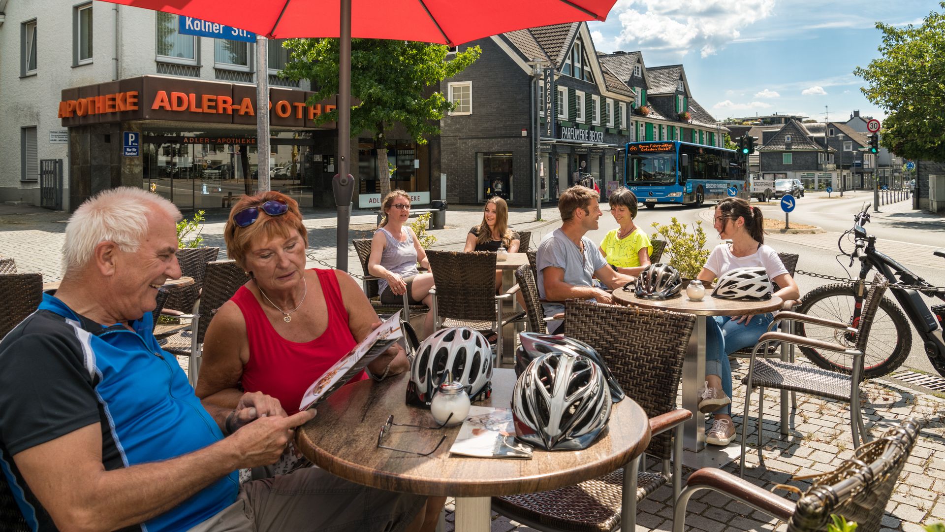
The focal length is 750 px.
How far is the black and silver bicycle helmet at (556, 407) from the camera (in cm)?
221.1
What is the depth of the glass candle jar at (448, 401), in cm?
234.4
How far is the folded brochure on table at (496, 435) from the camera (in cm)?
227.0
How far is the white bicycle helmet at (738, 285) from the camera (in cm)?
495.3
